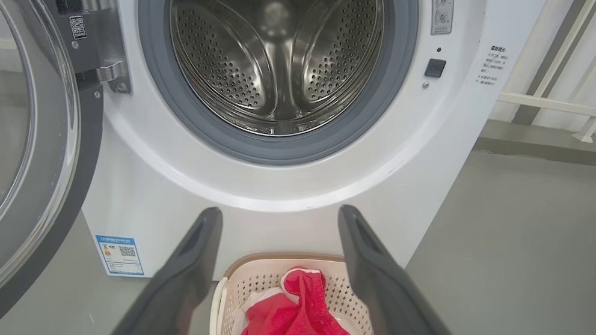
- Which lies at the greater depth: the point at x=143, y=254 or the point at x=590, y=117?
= point at x=590, y=117
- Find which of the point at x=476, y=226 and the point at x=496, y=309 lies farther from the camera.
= point at x=476, y=226
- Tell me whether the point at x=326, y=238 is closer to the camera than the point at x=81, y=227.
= Yep
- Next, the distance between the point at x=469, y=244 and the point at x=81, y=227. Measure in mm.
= 1114
